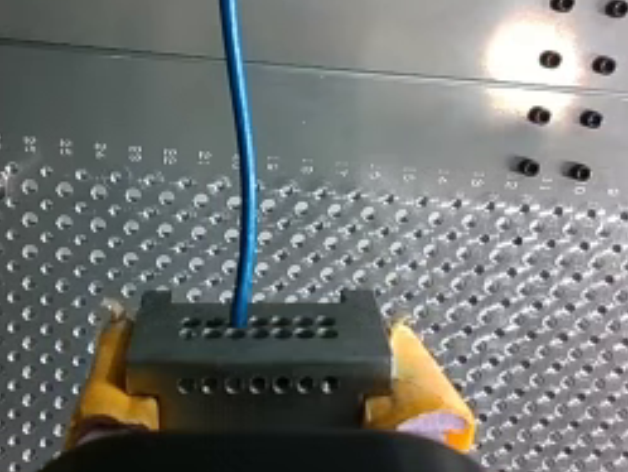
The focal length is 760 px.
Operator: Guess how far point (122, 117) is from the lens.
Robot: 424 millimetres
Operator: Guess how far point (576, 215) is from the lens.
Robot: 467 millimetres
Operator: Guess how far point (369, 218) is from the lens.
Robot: 457 millimetres
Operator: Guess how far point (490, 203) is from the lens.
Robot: 462 millimetres
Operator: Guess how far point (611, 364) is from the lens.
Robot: 499 millimetres
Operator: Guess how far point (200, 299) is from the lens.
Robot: 462 millimetres
